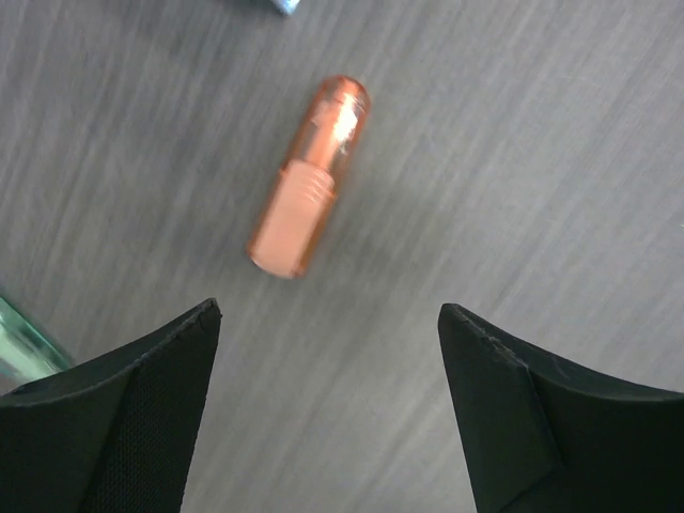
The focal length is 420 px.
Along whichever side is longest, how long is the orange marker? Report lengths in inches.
3.4

